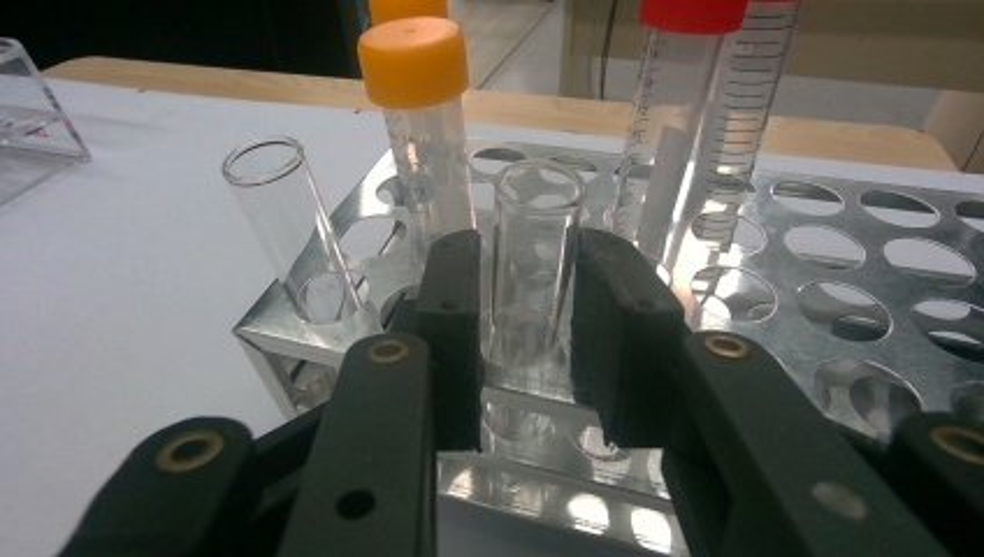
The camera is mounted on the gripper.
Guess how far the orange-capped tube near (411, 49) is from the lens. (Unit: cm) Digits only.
9.1

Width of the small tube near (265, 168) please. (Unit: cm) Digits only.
1.4

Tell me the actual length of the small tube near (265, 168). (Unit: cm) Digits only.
4.1

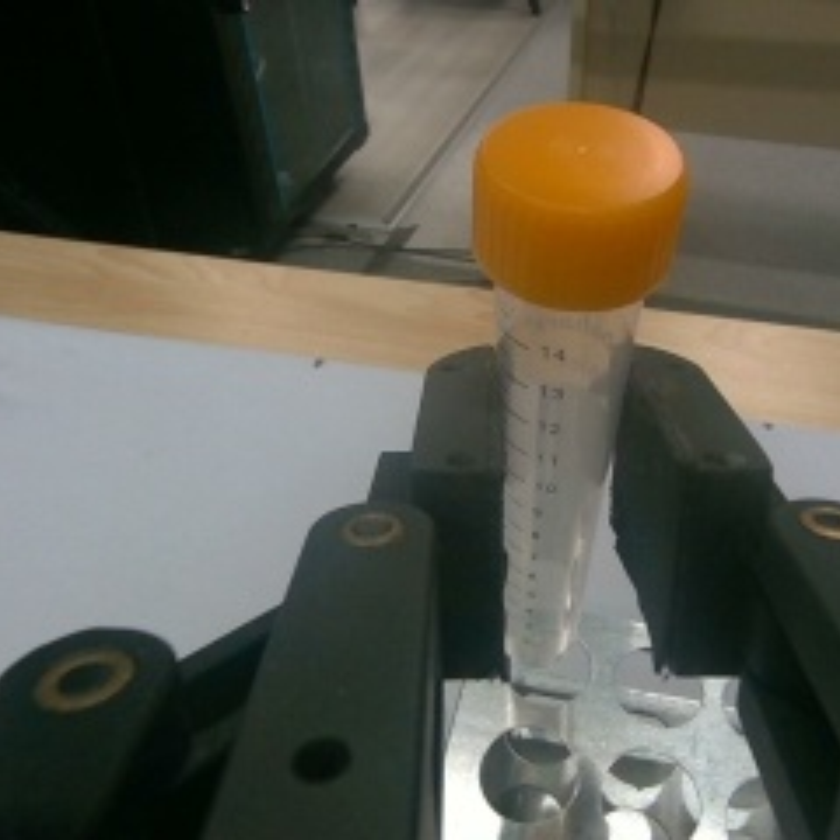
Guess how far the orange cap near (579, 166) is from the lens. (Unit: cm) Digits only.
6.4

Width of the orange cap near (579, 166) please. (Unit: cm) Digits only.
1.8

